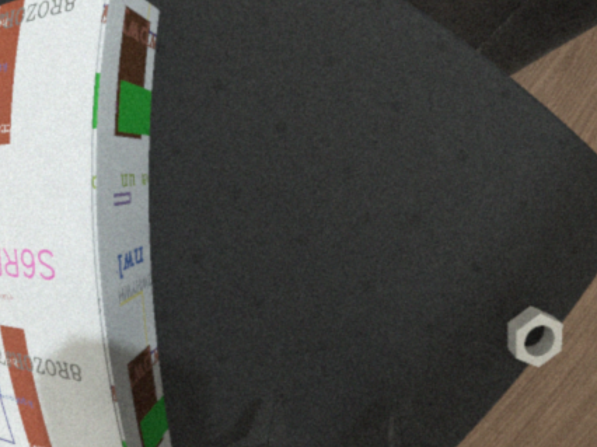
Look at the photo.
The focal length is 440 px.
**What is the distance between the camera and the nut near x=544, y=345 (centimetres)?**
It's about 12.2 cm away.

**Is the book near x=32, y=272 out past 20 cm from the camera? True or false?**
false

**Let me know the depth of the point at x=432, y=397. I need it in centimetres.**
Maybe 13.3 cm.

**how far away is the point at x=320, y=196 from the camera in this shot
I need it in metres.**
0.130 m, roughly.

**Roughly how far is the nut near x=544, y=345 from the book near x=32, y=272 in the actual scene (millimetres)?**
Close to 159 mm.

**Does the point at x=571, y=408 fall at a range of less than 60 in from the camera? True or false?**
true

